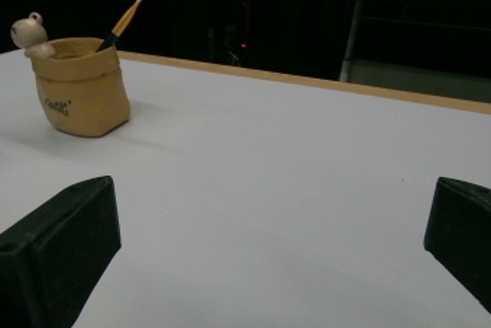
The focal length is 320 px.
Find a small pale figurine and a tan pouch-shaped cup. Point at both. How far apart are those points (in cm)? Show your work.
Small pale figurine: at (29, 34), depth ≈ 26.7 cm
Tan pouch-shaped cup: at (80, 83), depth ≈ 27.5 cm
Difference in the image plane ≈ 5.6 cm
Depth difference = 27.5 − 26.7 = 0.8 cm
Distance = √(difference in the image plane² + depth difference²) = √(5.6² + 0.8²) = 5.7 cm
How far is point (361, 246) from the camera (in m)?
0.194
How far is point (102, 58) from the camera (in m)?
0.277
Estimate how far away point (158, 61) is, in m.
0.583
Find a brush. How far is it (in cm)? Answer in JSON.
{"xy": [122, 23], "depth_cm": 28.2}
